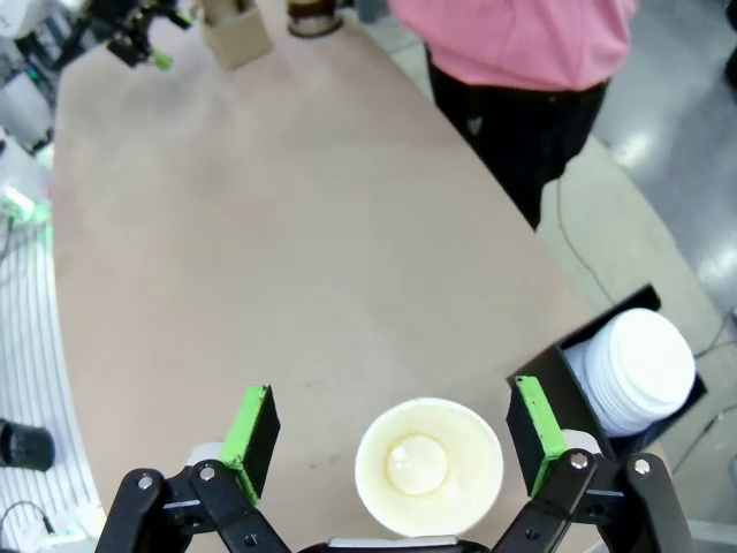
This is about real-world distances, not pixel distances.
distance from point [171, 164] to point [146, 154] is roughly 2.3 inches
distance from point [387, 332] to point [206, 203] is roughly 11.4 inches
distance from point [631, 196] to point [557, 137] is roughly 51.3 inches
The range from the camera to point [206, 203] is 20.3 inches.
